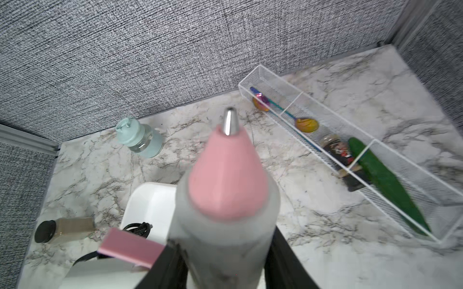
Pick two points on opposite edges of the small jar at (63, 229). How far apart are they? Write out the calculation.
Physical span ≈ 5.3 cm
Endpoints: (61, 218), (66, 241)
Span in the image = √((66 − 61)² + (241 − 218)²) = 24 px
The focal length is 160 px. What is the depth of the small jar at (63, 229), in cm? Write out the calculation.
Distance = focal length × physical span ÷ span in the image = 160 × 5.3 ÷ 24 = 35.3 cm
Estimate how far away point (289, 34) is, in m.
0.41
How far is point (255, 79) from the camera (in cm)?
46.2
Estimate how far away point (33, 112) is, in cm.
51.5
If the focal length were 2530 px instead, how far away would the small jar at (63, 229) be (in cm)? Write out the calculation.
Distance = focal length × physical span ÷ span in the image = 2530 × 5.3 ÷ 24 = 558.7 cm
